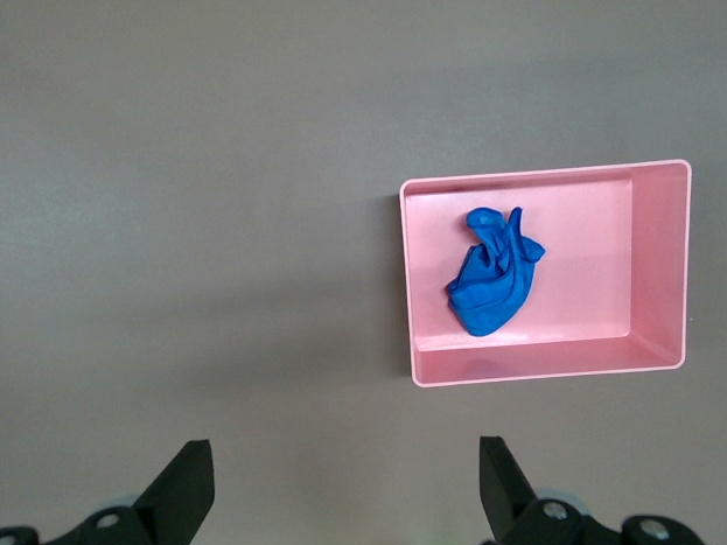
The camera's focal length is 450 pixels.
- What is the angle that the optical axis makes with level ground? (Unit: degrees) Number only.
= 81
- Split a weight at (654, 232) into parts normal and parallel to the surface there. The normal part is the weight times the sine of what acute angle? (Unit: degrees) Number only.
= 4
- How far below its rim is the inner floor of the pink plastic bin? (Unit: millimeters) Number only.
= 94
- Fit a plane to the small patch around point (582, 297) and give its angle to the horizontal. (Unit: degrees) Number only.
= 1
